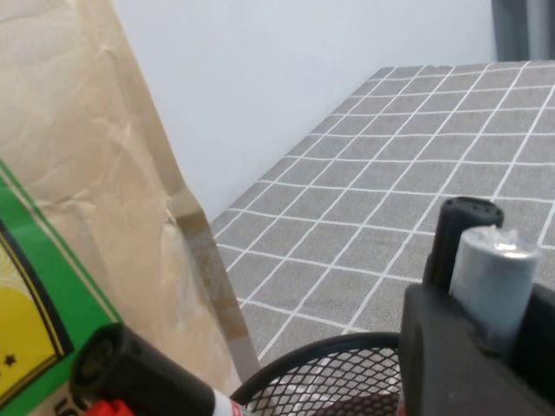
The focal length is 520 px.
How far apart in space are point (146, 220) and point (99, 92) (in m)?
0.04

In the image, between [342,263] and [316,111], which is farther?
[316,111]

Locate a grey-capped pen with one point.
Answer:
(490, 277)

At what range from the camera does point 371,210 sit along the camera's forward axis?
40.1cm

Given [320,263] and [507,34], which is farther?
[507,34]

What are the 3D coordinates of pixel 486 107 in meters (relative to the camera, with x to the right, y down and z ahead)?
(0.198, -0.100, 0.488)

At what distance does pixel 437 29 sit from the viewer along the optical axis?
76.9 centimetres

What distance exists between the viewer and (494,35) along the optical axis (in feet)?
3.19

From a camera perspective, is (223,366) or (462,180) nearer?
(223,366)

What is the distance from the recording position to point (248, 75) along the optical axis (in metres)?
0.47

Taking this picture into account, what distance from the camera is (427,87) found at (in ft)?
1.85

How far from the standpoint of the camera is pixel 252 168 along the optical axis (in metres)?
0.49

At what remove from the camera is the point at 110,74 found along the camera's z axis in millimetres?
151

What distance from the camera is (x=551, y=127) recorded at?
0.42 m

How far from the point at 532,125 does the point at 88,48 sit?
395 millimetres

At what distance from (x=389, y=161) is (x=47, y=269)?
37.1cm

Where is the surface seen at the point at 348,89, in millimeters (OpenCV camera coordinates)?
(87, -144, 603)

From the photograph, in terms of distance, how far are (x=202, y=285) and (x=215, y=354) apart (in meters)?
0.02
